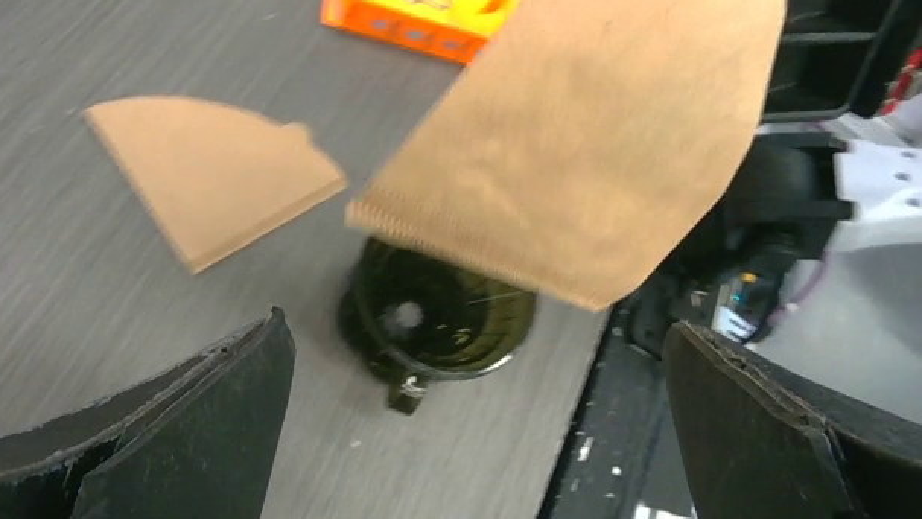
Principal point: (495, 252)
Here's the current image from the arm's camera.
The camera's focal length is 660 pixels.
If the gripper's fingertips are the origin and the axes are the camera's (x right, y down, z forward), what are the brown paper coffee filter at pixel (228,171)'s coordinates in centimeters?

(-16.6, -7.0, 26.6)

